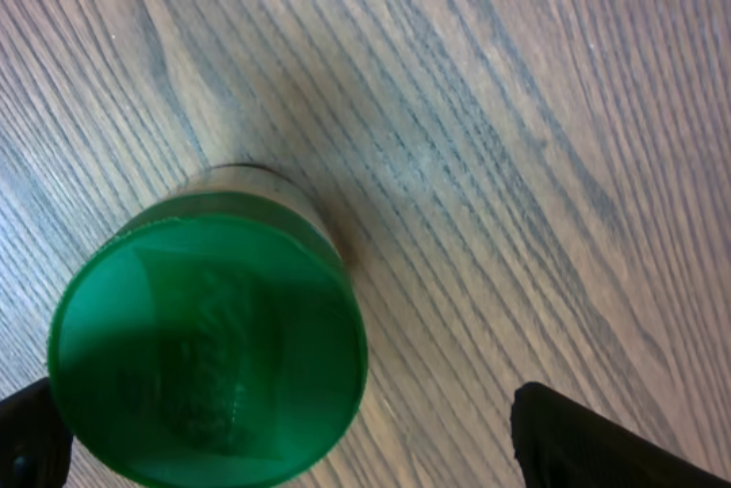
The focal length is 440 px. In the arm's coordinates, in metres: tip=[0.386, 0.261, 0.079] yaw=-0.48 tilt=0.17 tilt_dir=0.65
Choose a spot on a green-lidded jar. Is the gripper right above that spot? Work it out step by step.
Green-lidded jar: at (209, 350)
Going straight down, the gripper lands at: (302, 403)
Gap right in the picture ≈ -0.018 m
Gap up in the picture ≈ 0.015 m
Picture right, in the arm's axes = (cos(yaw), sin(yaw)) = (cos(-0.48), sin(-0.48)) = (0.887, -0.462)
Picture up, in the arm's axes = (-sin(yaw), cos(yaw)) = (0.462, 0.887)
Move = gap right × picture right + gap up × picture up = -0.018 × (0.887, -0.462) + 0.015 × (0.462, 0.887) = (-0.009, 0.022) m
New position = tip + move = (0.386, 0.261) + (-0.009, 0.022) = (0.377, 0.283) m
Length of the move = √((-0.009)² + 0.022²) = 0.024 m
Lined up (within 0.02 m)? 0.024 ≥ 0.02, so no
